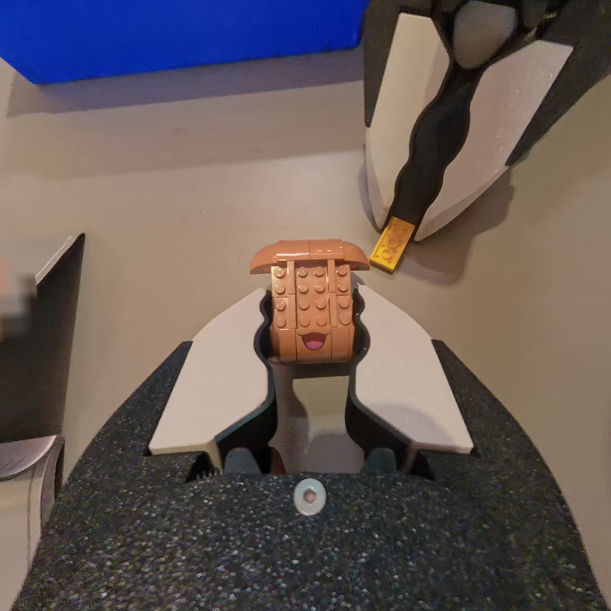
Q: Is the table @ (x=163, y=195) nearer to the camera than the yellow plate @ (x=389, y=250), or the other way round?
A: The yellow plate sits closer.
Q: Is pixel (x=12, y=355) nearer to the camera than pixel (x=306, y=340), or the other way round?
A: Pixel (x=306, y=340) sits closer.
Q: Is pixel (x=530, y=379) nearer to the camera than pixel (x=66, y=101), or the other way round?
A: Pixel (x=530, y=379) sits closer.
